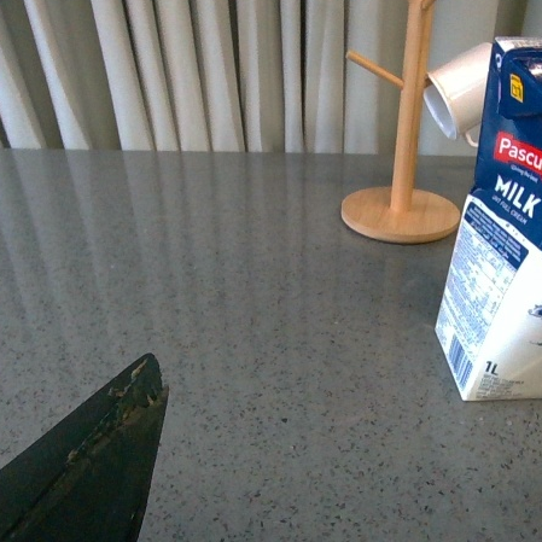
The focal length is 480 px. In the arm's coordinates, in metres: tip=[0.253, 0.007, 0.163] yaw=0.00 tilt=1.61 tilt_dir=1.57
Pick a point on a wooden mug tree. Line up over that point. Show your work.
Wooden mug tree: at (398, 213)
Where the gripper would land: below the image
Error right in the image ≈ 0.090 m
Error up in the image ≈ 0.402 m
Image right, in the arm's axes = (cos(yaw), sin(yaw)) = (cos(0.00), sin(0.00)) = (1.000, 0.000)
Image up, in the arm's axes = (-sin(yaw), cos(yaw)) = (0.000, 1.000)
Move = error right × image right + error up × image up = 0.090 × (1.000, 0.000) + 0.402 × (0.000, 1.000) = (0.090, 0.402) m
Goal = tip + move = (0.253, 0.007) + (0.090, 0.402) = (0.343, 0.409) m
Length of the move = √(0.090² + 0.402²) = 0.412 m
Already lined up (within 0.02 m)? 0.412 ≥ 0.02, so no
